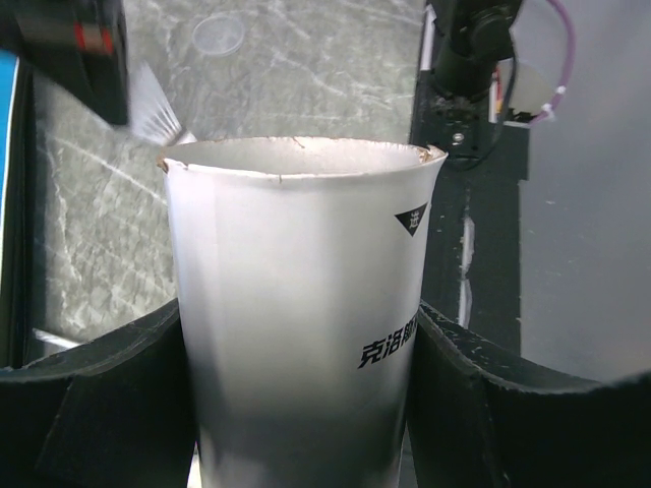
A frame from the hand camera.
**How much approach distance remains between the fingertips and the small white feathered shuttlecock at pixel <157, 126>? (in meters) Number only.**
0.217

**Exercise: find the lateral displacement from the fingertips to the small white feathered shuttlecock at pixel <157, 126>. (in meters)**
left: 0.143

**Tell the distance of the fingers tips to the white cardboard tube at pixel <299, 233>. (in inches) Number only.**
3.2

